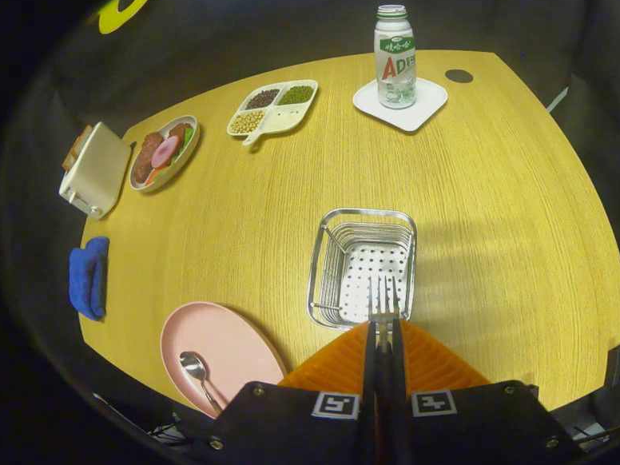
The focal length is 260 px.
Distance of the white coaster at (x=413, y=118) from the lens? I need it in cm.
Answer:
31.4 cm
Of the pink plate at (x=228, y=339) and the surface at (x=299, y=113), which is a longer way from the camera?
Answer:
The surface at (x=299, y=113)
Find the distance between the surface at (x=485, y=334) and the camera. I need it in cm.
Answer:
18.5 cm
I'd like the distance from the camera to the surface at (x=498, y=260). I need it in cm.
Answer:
21.0 cm
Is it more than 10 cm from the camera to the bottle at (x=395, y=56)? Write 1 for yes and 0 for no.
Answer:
1
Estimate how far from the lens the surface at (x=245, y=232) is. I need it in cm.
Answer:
33.0 cm
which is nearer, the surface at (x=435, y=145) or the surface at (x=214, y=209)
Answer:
The surface at (x=435, y=145)
